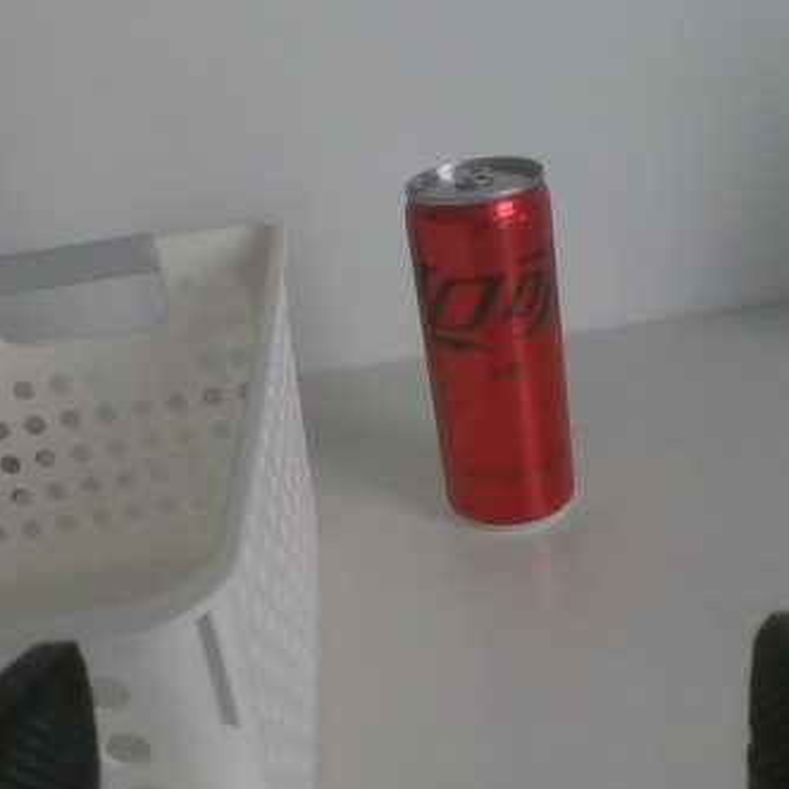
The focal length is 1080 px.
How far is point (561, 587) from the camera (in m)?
0.418
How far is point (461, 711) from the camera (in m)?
0.362
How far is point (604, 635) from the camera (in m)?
0.388
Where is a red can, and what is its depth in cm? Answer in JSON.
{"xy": [487, 342], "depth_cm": 40.8}
